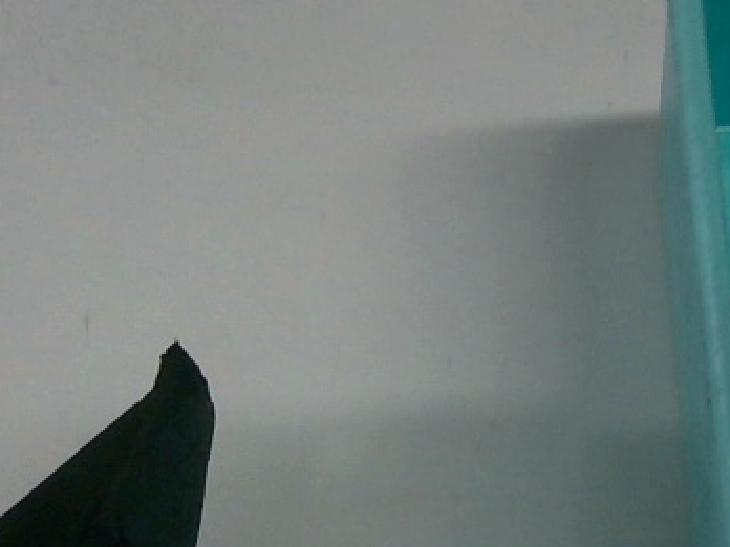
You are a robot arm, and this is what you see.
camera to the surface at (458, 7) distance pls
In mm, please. 207 millimetres
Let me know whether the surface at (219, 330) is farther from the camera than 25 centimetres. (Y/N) N
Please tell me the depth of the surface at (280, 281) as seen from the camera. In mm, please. 200 millimetres
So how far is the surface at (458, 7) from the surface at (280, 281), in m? 0.081 metres
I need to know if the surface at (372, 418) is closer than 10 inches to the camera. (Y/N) Y
